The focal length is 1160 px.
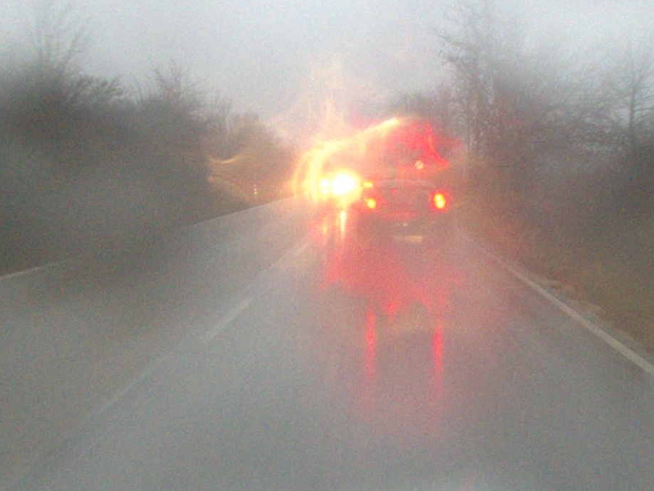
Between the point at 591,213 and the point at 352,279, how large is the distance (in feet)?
45.3

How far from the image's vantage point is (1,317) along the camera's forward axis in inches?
488

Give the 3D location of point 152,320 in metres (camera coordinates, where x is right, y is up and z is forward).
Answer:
(-1.87, -0.76, 12.76)

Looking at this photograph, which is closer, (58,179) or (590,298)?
(590,298)

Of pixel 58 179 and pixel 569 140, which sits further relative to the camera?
pixel 569 140

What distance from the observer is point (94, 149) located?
43.5m

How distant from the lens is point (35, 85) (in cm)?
3614

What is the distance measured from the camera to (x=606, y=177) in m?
30.2

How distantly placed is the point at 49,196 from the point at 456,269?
20035 millimetres

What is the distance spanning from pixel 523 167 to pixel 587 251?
25719 millimetres

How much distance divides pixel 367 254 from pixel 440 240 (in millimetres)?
1205

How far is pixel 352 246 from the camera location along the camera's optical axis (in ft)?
61.4

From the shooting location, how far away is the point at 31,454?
669 cm

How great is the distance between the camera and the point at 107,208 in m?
39.4

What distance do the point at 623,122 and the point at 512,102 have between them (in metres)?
13.8

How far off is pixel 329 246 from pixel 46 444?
39.2 ft

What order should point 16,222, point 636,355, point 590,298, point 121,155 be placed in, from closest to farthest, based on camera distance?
point 636,355
point 590,298
point 16,222
point 121,155

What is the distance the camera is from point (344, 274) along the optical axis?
18.8 meters

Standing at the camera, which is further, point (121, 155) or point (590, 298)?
point (121, 155)

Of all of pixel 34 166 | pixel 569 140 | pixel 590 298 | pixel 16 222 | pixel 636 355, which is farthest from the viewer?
pixel 569 140

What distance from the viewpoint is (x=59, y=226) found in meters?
31.9

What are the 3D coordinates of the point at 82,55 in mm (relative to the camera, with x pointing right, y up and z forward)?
(-7702, 5741, 36954)

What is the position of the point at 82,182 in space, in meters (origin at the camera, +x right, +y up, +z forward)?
(-8.12, 2.03, 39.27)
